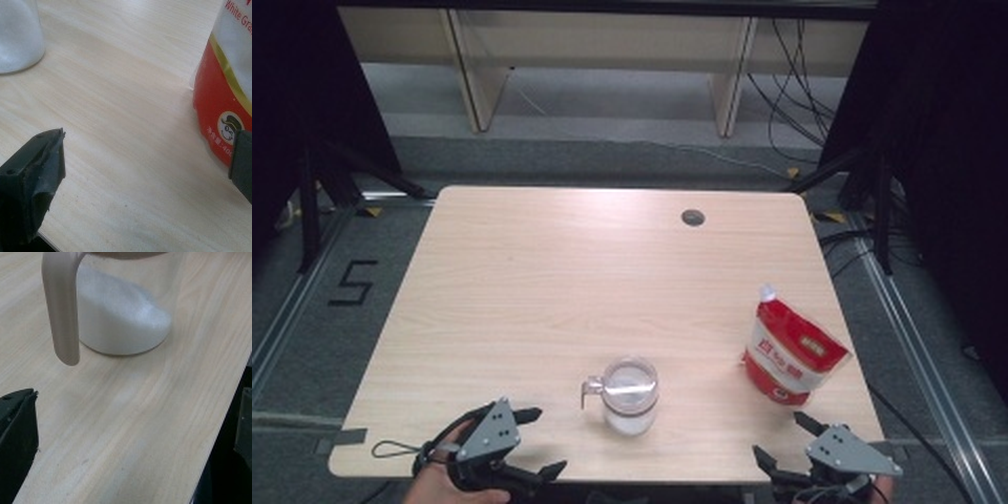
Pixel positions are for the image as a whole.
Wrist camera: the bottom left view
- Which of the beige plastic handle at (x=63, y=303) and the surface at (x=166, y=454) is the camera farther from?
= surface at (x=166, y=454)
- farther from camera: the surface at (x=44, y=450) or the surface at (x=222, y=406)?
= surface at (x=222, y=406)
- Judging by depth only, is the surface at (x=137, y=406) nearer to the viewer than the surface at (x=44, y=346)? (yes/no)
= yes
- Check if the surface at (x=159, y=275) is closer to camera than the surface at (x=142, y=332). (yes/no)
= yes
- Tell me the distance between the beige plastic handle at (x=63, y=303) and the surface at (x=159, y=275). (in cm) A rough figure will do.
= 6
